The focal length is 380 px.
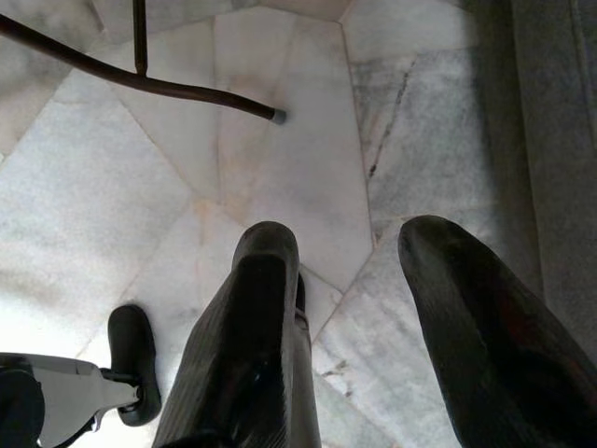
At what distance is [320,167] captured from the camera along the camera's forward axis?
651mm

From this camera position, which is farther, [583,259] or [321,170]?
[321,170]

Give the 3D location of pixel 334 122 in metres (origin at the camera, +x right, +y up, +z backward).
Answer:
(0.061, 0.172, -0.656)

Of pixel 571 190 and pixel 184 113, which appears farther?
pixel 184 113

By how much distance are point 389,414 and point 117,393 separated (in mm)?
423

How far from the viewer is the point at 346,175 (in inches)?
25.60

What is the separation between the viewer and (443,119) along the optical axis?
65.8 cm

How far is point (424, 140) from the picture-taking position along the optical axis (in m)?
0.655

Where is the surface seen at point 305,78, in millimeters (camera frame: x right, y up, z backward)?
(11, 250, -661)

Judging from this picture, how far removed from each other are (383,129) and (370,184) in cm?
10.0

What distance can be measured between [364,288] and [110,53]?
1.996 feet

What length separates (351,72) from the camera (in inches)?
26.05

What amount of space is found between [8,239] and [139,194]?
0.240 meters

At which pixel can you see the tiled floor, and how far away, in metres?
[120, 177], 0.654 metres

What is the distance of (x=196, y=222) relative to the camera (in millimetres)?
647

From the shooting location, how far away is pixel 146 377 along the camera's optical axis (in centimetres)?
61.8

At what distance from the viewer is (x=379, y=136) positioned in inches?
25.79

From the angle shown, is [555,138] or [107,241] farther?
[107,241]
